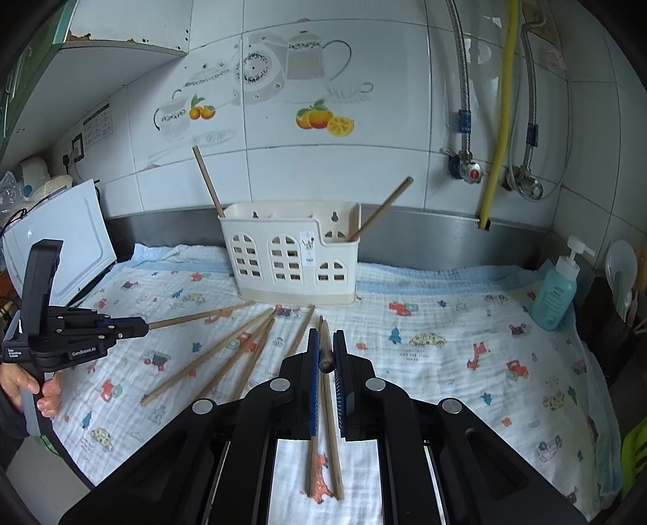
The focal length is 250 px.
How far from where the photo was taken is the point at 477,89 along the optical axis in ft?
0.90

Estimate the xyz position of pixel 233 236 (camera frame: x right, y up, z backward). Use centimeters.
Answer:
(-12.4, 5.3, -33.0)

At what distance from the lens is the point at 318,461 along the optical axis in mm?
183

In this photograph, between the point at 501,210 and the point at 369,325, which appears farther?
the point at 501,210

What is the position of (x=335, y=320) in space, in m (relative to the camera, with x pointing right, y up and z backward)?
(0.019, -0.065, -0.348)

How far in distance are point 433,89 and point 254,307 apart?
0.47 m

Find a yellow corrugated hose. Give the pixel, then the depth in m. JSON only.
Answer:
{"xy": [503, 121], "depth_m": 0.269}

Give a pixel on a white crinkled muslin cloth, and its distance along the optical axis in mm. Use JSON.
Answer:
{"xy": [445, 363], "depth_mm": 270}

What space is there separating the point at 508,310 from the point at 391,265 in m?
0.24

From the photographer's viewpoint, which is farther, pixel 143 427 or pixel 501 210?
pixel 501 210

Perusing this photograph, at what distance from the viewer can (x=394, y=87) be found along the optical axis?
0.31m

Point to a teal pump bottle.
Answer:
[556, 291]

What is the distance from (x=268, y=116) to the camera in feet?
1.21

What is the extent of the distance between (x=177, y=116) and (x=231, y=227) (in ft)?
1.05

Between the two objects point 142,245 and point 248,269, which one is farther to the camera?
point 142,245

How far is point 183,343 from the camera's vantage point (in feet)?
1.00

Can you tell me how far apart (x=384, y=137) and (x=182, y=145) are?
0.40 m

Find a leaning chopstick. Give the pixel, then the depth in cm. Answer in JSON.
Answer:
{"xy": [382, 210], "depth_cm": 28.4}

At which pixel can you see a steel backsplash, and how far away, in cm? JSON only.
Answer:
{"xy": [425, 230], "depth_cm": 41.4}

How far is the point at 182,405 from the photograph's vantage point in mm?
226

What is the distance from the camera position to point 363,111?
13.58 inches

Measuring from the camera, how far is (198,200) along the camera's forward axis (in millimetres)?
477
